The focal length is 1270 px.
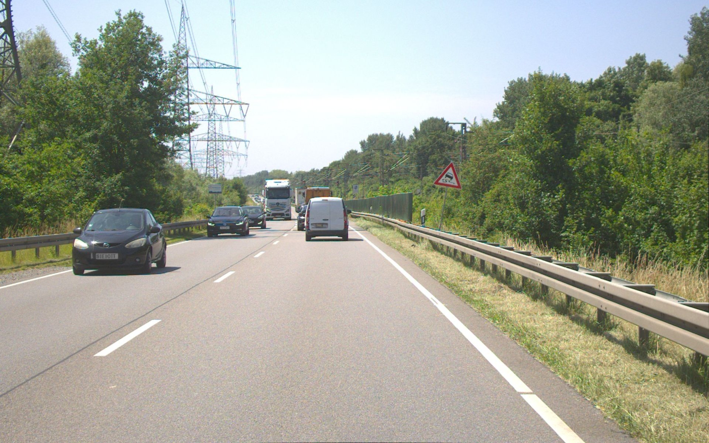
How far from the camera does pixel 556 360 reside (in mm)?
11761

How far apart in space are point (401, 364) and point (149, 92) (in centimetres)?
4840

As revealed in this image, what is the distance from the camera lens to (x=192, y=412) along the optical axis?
902 centimetres

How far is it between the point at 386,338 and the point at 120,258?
50.7 ft

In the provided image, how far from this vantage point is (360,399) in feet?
31.5

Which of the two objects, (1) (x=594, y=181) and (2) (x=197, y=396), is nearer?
(2) (x=197, y=396)

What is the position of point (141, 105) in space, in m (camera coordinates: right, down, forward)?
(-10.09, -5.33, 60.78)

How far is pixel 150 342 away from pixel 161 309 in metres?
4.17

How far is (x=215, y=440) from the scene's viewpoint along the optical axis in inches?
314

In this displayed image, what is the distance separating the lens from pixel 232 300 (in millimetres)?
19134

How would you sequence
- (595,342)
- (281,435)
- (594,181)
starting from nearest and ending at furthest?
(281,435) < (595,342) < (594,181)

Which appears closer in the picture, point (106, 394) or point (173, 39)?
point (106, 394)

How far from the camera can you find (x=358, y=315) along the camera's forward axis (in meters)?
16.5

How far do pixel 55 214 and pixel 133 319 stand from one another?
3533cm

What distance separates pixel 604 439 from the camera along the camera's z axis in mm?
8005

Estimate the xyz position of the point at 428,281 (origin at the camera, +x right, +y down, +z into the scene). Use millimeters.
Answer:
(1406, 1179, 23152)

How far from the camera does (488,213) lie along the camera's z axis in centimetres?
4341

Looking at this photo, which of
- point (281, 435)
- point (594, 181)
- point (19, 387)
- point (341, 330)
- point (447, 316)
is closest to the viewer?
point (281, 435)

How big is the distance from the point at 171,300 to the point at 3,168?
2889 centimetres

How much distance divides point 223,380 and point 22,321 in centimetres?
645

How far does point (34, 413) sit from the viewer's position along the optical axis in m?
8.93

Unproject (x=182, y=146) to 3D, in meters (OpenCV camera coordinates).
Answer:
(-8.17, -3.42, 61.13)
